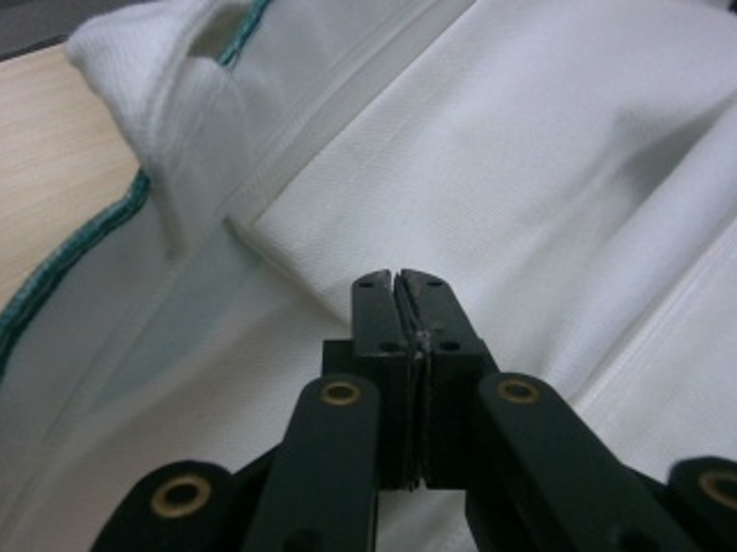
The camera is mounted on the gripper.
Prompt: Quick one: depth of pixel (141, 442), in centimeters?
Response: Around 18.8 cm.

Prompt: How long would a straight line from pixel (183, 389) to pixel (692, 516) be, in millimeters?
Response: Looks like 177 mm.

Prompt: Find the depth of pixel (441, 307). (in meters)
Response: The camera is 0.094 m from pixel (441, 307).

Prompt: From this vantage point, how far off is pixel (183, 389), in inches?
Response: Depth: 7.6 in.

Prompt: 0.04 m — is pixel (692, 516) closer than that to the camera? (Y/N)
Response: N.

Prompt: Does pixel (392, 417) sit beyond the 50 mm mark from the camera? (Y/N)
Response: Y.

